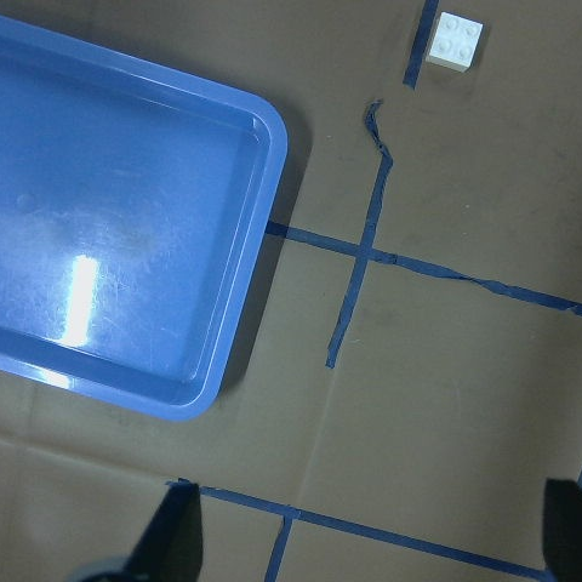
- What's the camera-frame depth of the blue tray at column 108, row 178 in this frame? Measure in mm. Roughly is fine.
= 454
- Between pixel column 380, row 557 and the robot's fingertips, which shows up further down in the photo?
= pixel column 380, row 557
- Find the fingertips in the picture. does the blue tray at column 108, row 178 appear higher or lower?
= higher
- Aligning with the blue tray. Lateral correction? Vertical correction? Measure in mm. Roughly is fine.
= 191 to the left; 121 up
